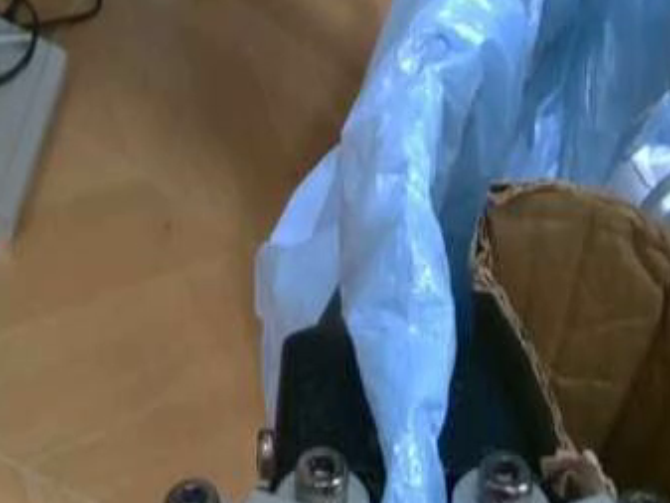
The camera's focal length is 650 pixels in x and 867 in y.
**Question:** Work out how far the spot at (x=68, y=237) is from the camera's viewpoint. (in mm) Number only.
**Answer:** 944

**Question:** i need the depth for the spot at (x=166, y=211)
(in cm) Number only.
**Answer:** 103.5

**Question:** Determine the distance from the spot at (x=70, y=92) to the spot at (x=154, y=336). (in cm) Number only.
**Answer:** 34.1

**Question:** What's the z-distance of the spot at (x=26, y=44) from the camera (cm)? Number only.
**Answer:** 98.1

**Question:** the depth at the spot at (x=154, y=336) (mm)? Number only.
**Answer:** 943

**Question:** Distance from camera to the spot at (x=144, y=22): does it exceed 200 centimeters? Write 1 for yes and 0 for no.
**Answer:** 0

